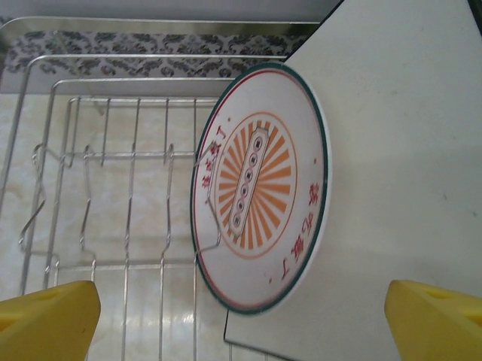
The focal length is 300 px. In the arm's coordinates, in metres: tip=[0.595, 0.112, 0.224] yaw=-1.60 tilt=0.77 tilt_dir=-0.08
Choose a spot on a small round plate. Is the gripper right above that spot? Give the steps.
Small round plate: pixel (261, 178)
Where the gripper would land: (234, 287)
Offset right in the picture ≈ 0.019 m
Offset up in the picture ≈ 0.076 m
Picture right, in the arm's axes = (cos(yaw), sin(yaw)) = (cos(-1.60), sin(-1.60)) = (-0.029, -1.000)
Picture up, in the arm's axes = (-sin(yaw), cos(yaw)) = (1.000, -0.029)
Move = offset right × picture right + offset up × picture up = 0.019 × (-0.029, -1.000) + 0.076 × (1.000, -0.029) = (0.075, -0.021) m
Goal = tip + move = (0.595, 0.112) + (0.075, -0.021) = (0.670, 0.091) m
Distance to move = √(0.075² + (-0.021)²) = 0.078 m
Lined up (within 0.02 m)? 0.078 ≥ 0.02, so no
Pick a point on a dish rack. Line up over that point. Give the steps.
Dish rack: pixel (46, 270)
Where the gripper would land: (234, 287)
Offset right in the picture ≈ -0.179 m
Offset up in the picture ≈ 0.015 m
Picture right, in the arm's axes = (cos(yaw), sin(yaw)) = (cos(-1.60), sin(-1.60)) = (-0.029, -1.000)
Picture up, in the arm's axes = (-sin(yaw), cos(yaw)) = (1.000, -0.029)
Move = offset right × picture right + offset up × picture up = -0.179 × (-0.029, -1.000) + 0.015 × (1.000, -0.029) = (0.020, 0.179) m
Goal = tip + move = (0.595, 0.112) + (0.020, 0.179) = (0.615, 0.291) m
Distance to move = √(0.020² + 0.179²) = 0.180 m
Lined up to begin with (within 0.02 m)? 0.180 ≥ 0.02, so no
